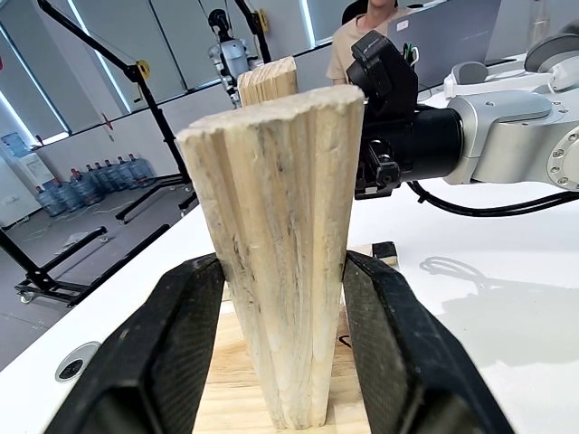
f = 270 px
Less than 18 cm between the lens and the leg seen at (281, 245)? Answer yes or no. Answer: yes
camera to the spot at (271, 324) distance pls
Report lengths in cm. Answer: 10.6
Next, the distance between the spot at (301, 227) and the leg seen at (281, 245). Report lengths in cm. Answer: 0.9
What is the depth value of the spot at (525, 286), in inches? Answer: 10.1
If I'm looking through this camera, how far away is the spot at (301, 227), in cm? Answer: 8.2
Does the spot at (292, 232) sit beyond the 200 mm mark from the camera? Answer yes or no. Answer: no
